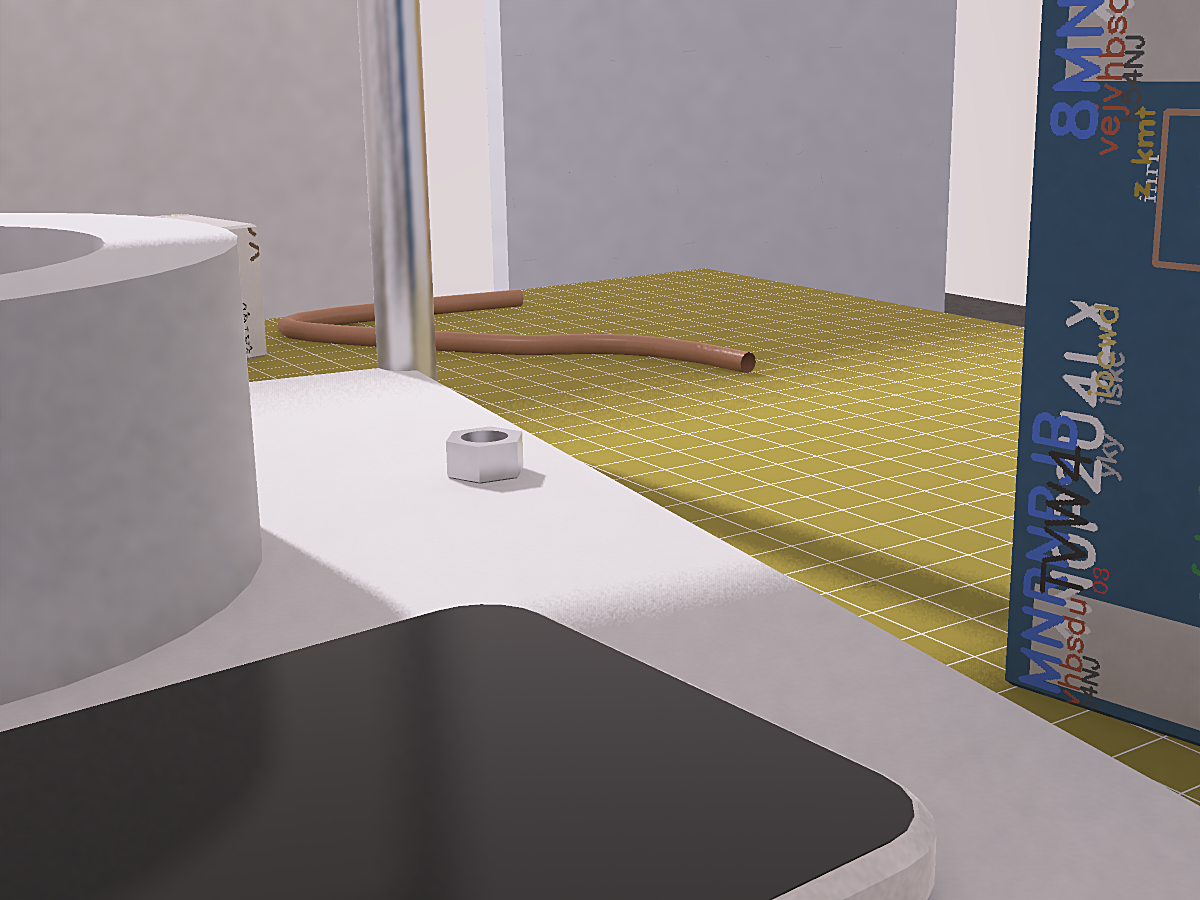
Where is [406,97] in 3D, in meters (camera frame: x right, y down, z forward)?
(-0.044, -0.081, 0.348)

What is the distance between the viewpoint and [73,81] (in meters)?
0.725

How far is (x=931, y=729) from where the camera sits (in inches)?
6.73

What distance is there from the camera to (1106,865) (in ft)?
0.467

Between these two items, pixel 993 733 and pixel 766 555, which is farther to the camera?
pixel 766 555

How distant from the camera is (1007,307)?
217.40 inches

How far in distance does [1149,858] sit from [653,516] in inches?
4.62

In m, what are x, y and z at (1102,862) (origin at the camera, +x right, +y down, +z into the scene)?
(0.047, 0.039, 0.143)

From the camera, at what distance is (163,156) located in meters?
0.756

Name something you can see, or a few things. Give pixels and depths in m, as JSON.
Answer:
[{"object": "nut", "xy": [484, 454], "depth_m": 0.268}]

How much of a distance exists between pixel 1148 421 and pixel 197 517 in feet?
0.408

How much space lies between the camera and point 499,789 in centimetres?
14.2

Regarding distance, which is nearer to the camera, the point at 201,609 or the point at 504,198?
the point at 201,609

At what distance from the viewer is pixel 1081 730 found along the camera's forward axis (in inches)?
7.96

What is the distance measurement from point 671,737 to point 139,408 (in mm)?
83

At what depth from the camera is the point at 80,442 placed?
0.183 metres

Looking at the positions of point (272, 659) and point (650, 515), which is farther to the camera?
point (650, 515)

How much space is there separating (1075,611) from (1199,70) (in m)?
0.072
